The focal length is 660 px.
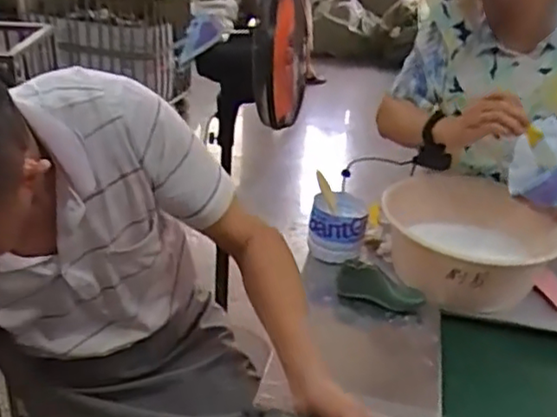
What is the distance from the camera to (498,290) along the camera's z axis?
3.546 feet

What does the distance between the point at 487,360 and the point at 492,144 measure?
0.419 m

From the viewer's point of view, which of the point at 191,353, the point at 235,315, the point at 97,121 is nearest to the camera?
the point at 97,121

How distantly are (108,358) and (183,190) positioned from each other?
295 millimetres

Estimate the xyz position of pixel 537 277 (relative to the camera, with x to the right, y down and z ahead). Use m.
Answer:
(0.433, 0.115, 1.101)

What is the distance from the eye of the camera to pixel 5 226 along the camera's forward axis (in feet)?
2.128

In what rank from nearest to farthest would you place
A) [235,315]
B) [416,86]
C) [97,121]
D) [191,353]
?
[97,121], [191,353], [416,86], [235,315]

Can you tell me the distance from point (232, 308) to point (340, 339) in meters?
1.217

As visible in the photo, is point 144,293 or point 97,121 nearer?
point 97,121

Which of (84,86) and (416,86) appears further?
(416,86)

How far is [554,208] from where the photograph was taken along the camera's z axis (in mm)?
1078

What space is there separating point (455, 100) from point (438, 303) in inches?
17.08

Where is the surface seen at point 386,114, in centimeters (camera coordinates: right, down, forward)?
(22.4, -19.4, 136.0)

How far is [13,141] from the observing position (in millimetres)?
613

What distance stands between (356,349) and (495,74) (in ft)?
1.872

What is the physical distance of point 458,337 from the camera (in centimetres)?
110.2

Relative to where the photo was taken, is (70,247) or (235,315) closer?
(70,247)

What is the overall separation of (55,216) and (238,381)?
1.362ft

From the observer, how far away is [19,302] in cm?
85.8

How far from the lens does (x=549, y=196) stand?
42.11 inches

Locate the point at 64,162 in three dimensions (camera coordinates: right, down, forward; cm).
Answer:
(-25.8, -5.6, 79.0)

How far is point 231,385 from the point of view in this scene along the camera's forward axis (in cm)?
103.6

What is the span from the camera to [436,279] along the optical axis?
110.6cm
